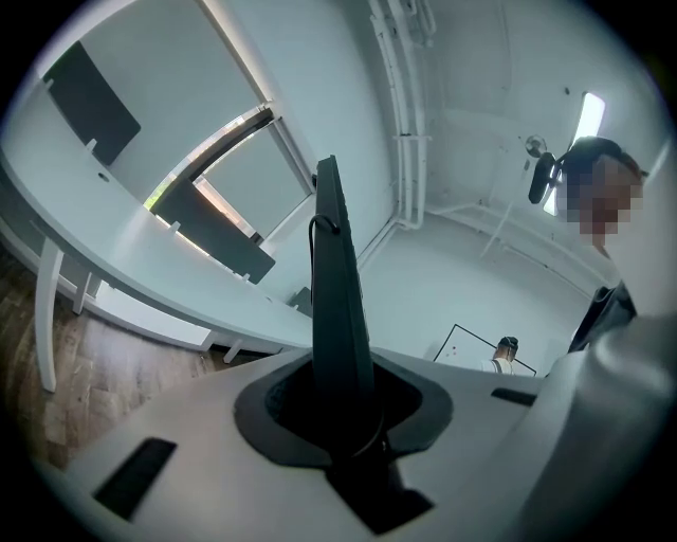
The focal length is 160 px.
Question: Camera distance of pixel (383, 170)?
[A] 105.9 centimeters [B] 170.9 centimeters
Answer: B

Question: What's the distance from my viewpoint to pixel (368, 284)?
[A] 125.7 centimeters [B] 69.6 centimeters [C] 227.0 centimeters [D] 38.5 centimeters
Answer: C

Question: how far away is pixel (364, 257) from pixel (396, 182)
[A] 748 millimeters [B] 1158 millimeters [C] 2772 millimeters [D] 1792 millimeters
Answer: B

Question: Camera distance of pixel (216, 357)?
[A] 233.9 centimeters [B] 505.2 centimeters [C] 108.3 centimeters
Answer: C

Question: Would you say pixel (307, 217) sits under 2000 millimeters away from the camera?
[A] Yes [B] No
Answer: A

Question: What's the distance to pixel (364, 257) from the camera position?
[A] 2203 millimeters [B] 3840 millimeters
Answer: A

